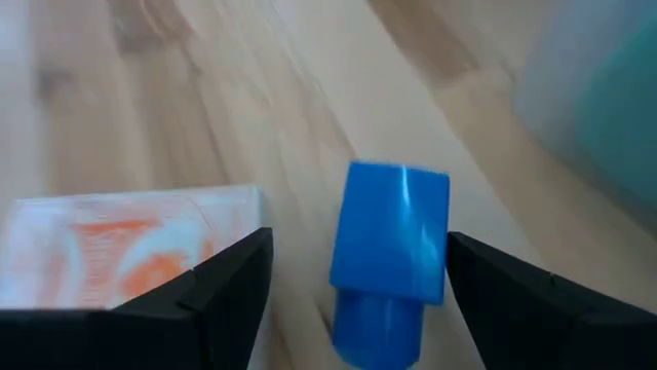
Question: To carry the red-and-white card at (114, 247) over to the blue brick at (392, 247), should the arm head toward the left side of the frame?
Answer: no

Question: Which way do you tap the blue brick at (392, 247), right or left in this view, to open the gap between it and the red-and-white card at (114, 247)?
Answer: right

